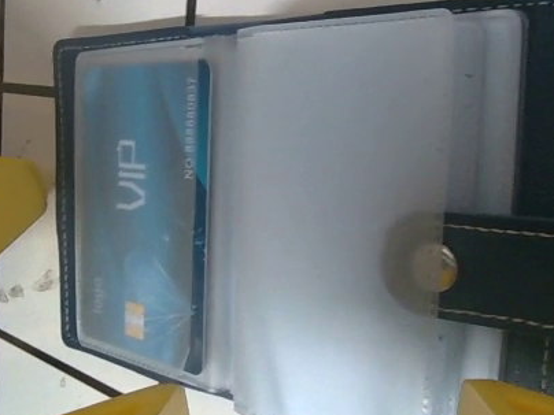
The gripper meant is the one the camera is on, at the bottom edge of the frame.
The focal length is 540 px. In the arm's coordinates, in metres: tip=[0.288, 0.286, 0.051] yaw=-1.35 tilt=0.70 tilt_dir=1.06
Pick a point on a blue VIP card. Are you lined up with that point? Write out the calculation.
Blue VIP card: pixel (140, 206)
Where the gripper would land if lowered straight down: (386, 370)
Offset right in the image ≈ -0.078 m
Offset up in the image ≈ 0.036 m
Image right, in the arm's axes = (cos(yaw), sin(yaw)) = (cos(-1.35), sin(-1.35)) = (0.219, -0.976)
Image up, in the arm's axes = (-sin(yaw), cos(yaw)) = (0.976, 0.219)
Move = offset right × image right + offset up × image up = -0.078 × (0.219, -0.976) + 0.036 × (0.976, 0.219) = (0.018, 0.084) m
Target = tip + move = (0.288, 0.286) + (0.018, 0.084) = (0.306, 0.370) m
Distance to move = √(0.018² + 0.084²) = 0.086 m
Lined up (within 0.02 m)? 0.086 ≥ 0.02, so no
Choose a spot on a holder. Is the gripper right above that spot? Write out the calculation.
Holder: pixel (551, 82)
Where the gripper would land if lowered straight down: (386, 370)
Offset right in the image ≈ 0.032 m
Offset up in the image ≈ 0.057 m
Image right, in the arm's axes = (cos(yaw), sin(yaw)) = (cos(-1.35), sin(-1.35)) = (0.219, -0.976)
Image up, in the arm's axes = (-sin(yaw), cos(yaw)) = (0.976, 0.219)
Move = offset right × image right + offset up × image up = 0.032 × (0.219, -0.976) + 0.057 × (0.976, 0.219) = (0.063, -0.019) m
Target = tip + move = (0.288, 0.286) + (0.063, -0.019) = (0.351, 0.267) m
Distance to move = √(0.063² + (-0.019)²) = 0.066 m
Lined up (within 0.02 m)? 0.066 ≥ 0.02, so no
